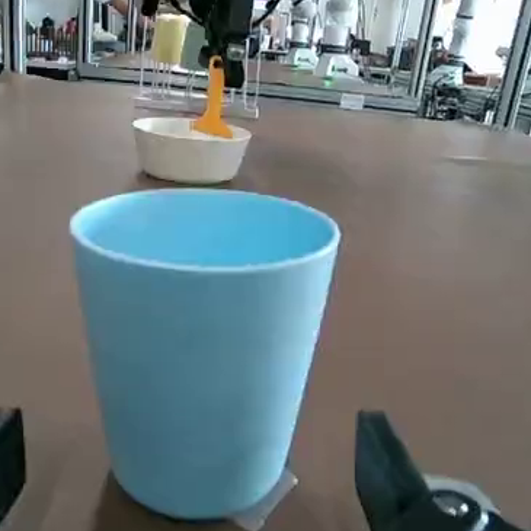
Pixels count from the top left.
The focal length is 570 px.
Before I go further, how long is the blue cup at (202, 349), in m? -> About 0.098 m
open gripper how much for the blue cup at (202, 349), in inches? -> About 2.4 in
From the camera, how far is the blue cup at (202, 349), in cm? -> About 13.5 cm
